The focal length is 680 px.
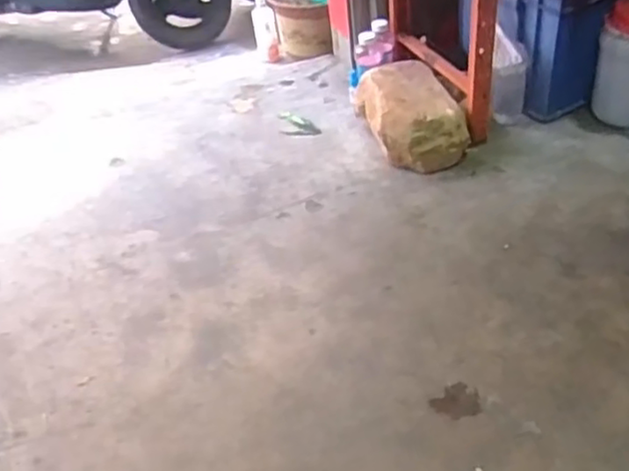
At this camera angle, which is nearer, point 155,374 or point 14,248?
point 155,374

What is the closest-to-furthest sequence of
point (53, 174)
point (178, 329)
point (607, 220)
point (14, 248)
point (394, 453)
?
point (394, 453) → point (178, 329) → point (607, 220) → point (14, 248) → point (53, 174)

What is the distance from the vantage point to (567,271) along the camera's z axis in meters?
1.32

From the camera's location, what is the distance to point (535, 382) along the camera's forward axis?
1076mm

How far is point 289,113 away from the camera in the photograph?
1.97 m

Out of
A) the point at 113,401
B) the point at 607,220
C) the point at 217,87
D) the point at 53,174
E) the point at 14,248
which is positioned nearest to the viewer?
the point at 113,401

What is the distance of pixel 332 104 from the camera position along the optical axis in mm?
1977

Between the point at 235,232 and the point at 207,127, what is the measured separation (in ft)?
1.71

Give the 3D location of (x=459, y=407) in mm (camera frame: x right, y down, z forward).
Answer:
(234, 278, 1072)

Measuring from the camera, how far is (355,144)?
5.791 feet

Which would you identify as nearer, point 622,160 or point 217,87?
point 622,160

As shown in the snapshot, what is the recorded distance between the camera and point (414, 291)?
4.293 feet

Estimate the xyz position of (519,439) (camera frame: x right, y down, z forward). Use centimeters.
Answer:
(31.7, 31.6, 101.3)

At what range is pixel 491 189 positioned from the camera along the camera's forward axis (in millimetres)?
1567

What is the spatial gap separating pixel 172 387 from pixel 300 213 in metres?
0.53

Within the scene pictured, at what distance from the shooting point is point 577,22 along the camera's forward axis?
5.357 feet

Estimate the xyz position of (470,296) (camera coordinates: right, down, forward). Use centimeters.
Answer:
(30.0, 11.7, 128.0)

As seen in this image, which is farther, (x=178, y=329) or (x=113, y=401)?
(x=178, y=329)

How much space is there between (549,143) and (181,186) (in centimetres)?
94.6

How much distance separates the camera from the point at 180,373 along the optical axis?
119.5 centimetres

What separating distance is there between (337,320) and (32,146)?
118.6cm

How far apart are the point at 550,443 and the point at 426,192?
2.307 ft

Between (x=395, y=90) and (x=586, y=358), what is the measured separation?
85.1 centimetres
